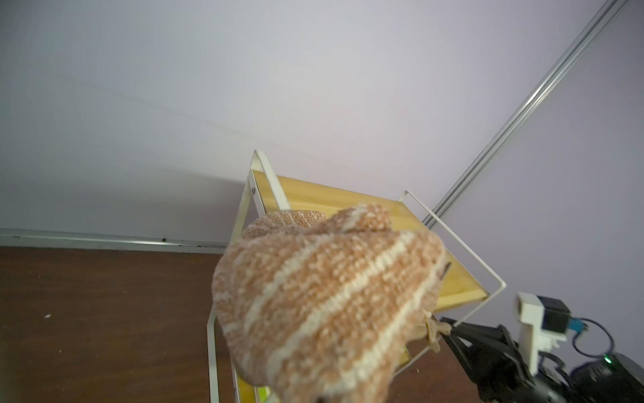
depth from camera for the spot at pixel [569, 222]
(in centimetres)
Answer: around 58.0 centimetres
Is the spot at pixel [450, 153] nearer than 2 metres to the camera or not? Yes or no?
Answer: yes
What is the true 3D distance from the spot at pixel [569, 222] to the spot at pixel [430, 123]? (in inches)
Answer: around 16.8 inches
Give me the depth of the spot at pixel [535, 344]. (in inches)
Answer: around 11.0 inches
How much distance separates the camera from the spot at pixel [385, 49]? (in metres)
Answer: around 0.453 metres
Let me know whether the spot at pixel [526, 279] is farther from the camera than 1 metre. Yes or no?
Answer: no
